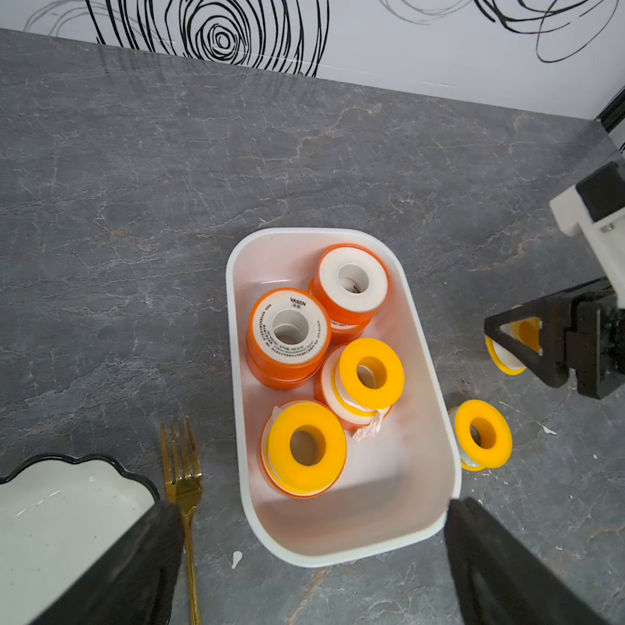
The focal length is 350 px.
### How far is the roll near (303, 439) displaced sideways from the gripper fingers? Tell me briefly.
Estimate: 7 millimetres left.

### In the end effector's frame, what is the left/right and up/down move toward the scalloped dish near (33, 526)? Answer in a sentence.
Move 188 millimetres left and 136 millimetres down to align with the scalloped dish near (33, 526).

### How much do the fingers need to go left or right to get in line with the gold fork? Tell me briefly.
103 millimetres left, approximately.

### Determine if the end effector, advanced 200 millimetres along its pointing direction, would still be short of the gold fork.
no

### What's the along-axis gap between the gripper tips and the scalloped dish near (33, 526)? Tell me briefly.
Approximately 87 millimetres.

